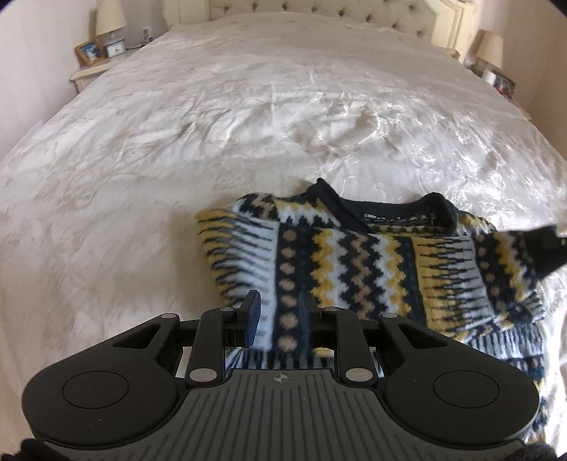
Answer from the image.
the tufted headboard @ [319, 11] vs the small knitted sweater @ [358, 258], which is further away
tufted headboard
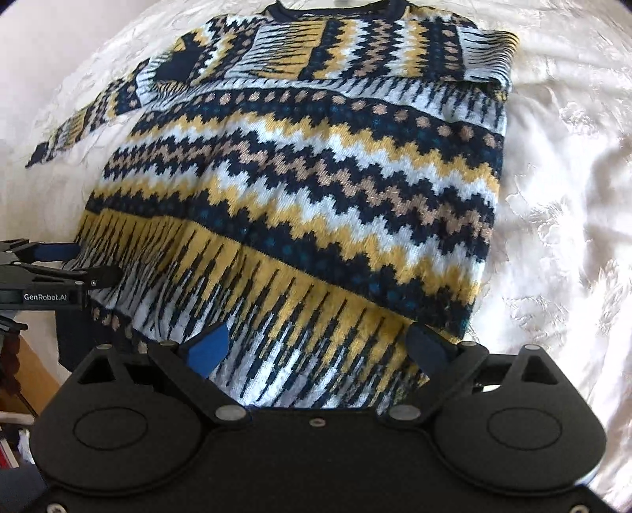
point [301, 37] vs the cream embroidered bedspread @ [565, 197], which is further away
point [301, 37]
